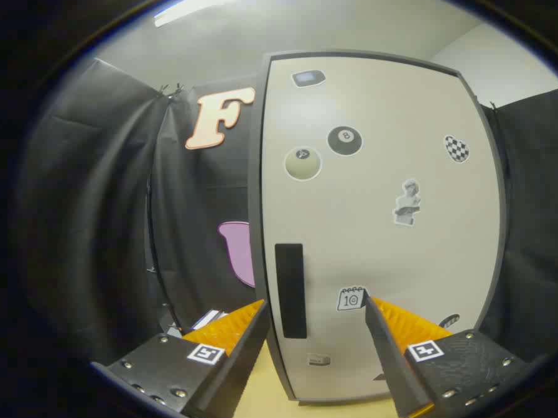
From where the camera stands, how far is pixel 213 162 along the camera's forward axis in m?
0.714

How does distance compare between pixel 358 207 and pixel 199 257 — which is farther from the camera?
pixel 199 257

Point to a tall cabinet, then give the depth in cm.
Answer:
(379, 195), 21.2 cm

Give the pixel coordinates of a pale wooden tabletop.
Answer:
[272, 407]

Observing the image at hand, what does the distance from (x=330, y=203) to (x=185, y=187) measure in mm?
673

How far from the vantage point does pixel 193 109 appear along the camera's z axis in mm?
726

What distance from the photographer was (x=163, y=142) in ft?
2.444

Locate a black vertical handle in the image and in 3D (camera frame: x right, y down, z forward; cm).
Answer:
[289, 289], at (0.9, 10.9, 22.4)

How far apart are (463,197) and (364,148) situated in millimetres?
160

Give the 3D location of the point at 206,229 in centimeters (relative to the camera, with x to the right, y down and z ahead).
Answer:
(-27.1, 8.2, 72.3)

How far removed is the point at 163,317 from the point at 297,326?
0.944 m

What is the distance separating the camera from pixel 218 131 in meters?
0.708

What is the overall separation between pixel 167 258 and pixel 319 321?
2.480 ft

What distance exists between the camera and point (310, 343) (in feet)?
0.731

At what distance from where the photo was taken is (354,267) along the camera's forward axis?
0.216m

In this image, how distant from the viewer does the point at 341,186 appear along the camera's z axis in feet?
0.718

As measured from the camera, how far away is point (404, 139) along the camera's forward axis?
205 mm

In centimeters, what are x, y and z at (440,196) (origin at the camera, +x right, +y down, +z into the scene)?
(19.9, -2.2, 19.7)
